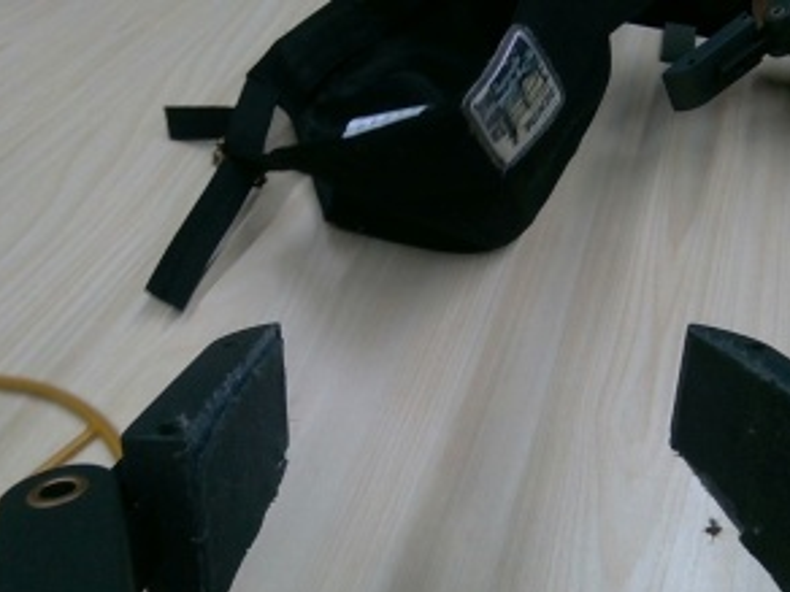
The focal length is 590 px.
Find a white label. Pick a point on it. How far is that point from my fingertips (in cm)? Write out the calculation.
Where the fingertips would meet: pixel (480, 363), depth: about 11.4 cm
White label: pixel (515, 98), depth: about 17.7 cm
Forward = object depth - fingertip depth = 17.7 - 11.4 = 6.3 cm
Right of the fingertips: about 1.6 cm
Down from the fingertips: about -7.6 cm
Straight-line distance = sqrt(forward^2 + right^2 + down^2) = sqrt(6.3^2 + 1.6^2 + (-7.6)^2) = 10.0 cm
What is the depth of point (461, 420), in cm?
22.0
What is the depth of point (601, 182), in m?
0.300
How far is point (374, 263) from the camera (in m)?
0.264
